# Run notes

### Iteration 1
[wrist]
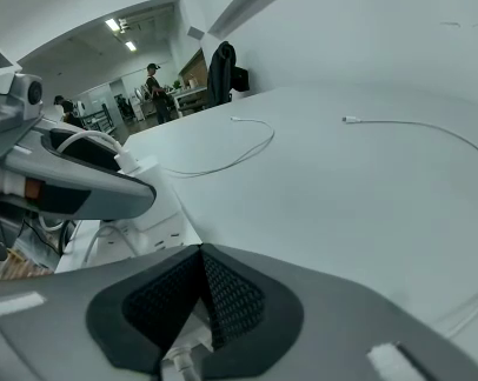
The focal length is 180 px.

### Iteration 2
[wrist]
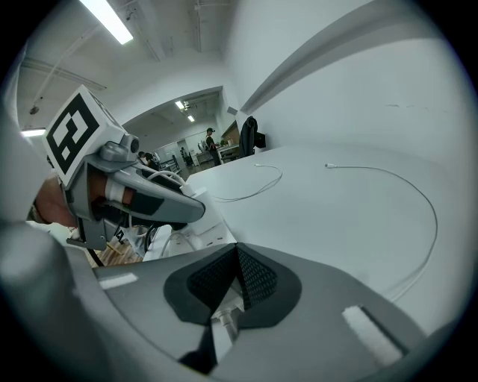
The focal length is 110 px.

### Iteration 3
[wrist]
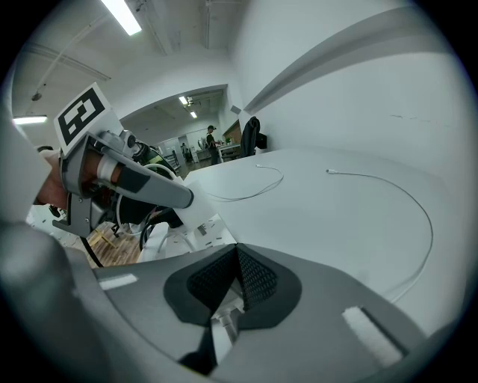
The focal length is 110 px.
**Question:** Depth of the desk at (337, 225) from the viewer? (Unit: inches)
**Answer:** Depth: 5 inches.

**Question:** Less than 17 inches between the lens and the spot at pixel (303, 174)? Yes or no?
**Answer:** yes

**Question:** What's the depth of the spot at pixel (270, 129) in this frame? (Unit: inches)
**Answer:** It's about 66 inches away.

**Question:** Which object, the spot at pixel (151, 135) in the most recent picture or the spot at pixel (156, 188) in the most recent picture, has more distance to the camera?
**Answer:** That would be the spot at pixel (151, 135) in the most recent picture.

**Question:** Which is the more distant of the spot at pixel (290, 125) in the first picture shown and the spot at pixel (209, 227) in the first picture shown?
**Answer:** The spot at pixel (290, 125) in the first picture shown is more distant.

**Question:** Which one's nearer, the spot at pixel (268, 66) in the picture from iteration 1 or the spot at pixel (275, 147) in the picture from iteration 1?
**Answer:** The spot at pixel (275, 147) in the picture from iteration 1 is closer to the camera.

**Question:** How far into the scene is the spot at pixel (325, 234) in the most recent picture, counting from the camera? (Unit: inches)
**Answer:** Estimated at 5 inches.

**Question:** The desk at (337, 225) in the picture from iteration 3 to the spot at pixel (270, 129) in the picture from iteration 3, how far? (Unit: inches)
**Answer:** I'd say 74 inches.

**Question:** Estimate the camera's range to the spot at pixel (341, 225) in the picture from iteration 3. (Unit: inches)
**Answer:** I'd estimate 5 inches.

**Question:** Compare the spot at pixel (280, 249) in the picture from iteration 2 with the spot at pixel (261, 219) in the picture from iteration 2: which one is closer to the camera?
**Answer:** The spot at pixel (280, 249) in the picture from iteration 2 is the nearer one.

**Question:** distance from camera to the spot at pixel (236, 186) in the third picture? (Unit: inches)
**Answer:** Estimated at 14 inches.

